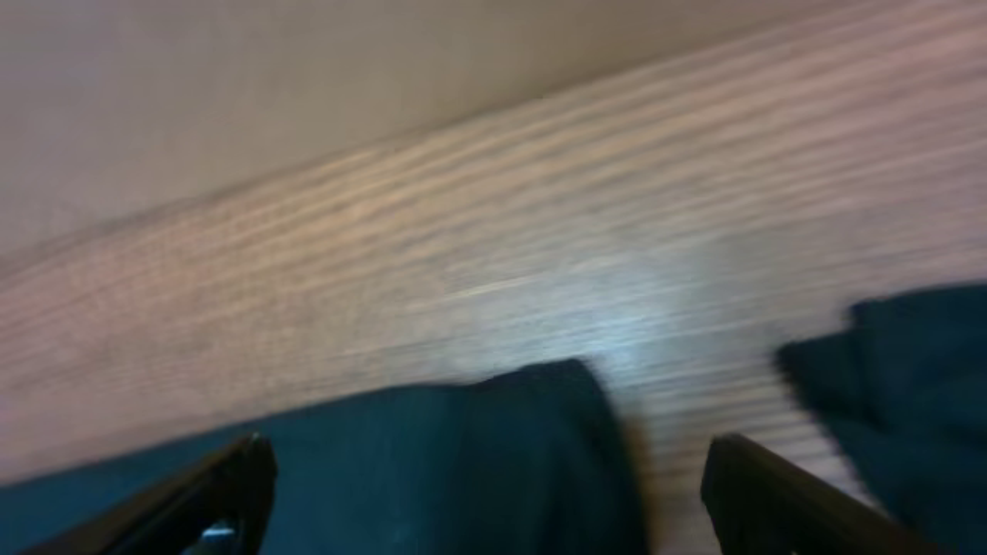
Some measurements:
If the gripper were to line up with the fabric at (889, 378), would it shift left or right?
right

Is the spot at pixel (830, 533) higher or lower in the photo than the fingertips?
lower

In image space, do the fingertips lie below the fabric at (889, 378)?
yes

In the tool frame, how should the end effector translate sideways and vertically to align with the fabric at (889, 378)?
right 12.3 centimetres; down 2.1 centimetres

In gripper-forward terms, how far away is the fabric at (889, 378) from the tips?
roughly 5.5 centimetres

